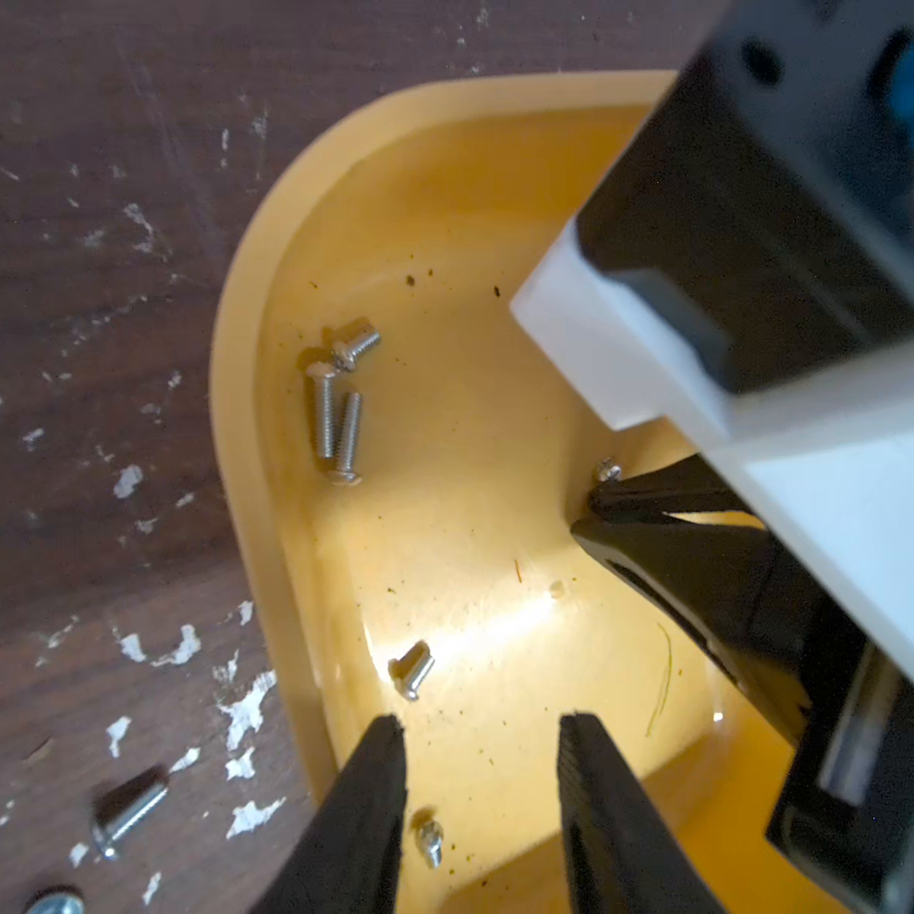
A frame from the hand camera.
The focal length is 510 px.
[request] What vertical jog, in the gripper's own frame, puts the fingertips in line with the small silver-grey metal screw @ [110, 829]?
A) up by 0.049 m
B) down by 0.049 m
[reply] B
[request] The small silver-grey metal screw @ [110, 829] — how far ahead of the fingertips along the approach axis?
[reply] 0.012 m
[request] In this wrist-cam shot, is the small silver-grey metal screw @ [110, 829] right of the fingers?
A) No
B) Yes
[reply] A
